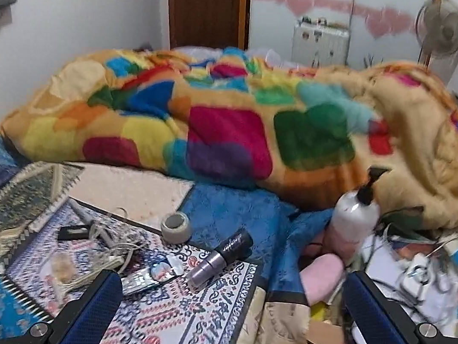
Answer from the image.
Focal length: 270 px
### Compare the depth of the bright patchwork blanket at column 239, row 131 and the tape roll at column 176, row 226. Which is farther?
the bright patchwork blanket

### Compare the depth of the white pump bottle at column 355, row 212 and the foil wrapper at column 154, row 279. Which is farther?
the white pump bottle

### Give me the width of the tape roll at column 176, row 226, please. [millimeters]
approximately 38 mm

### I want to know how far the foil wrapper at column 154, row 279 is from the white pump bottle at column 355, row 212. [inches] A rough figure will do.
approximately 11 in

